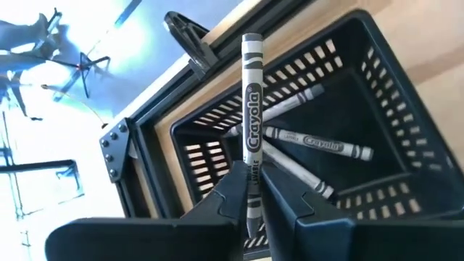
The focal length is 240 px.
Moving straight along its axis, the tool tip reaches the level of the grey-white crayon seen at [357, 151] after 5.1 centimeters.
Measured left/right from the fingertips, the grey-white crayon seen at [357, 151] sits 7.5 centimeters right.
